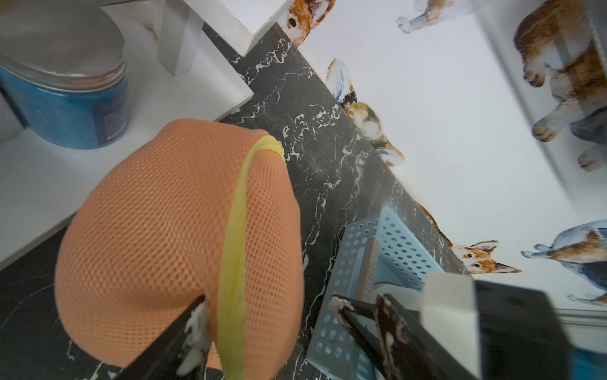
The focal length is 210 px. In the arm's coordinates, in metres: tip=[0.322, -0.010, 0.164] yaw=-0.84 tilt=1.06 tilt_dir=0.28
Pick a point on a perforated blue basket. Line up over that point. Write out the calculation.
Perforated blue basket: at (405, 262)
Spot straight below the gripper: (200, 298)
Offset right in the picture ≈ 0.303 m
Offset up in the picture ≈ 0.044 m
Picture right, in the arm's axes = (cos(yaw), sin(yaw)) = (cos(-0.84), sin(-0.84)) = (0.667, -0.745)
Picture up, in the arm's axes = (-sin(yaw), cos(yaw)) = (0.745, 0.667)
Move = offset right · picture right + offset up · picture up = 0.303 · (0.667, -0.745) + 0.044 · (0.745, 0.667) = (0.235, -0.196) m
Goal = tip + move = (0.322, -0.010) + (0.235, -0.196) = (0.557, -0.206) m
Length of the move = √(0.235² + (-0.196)²) = 0.306 m
Already lined up (within 0.02 m)? 0.306 ≥ 0.02, so no
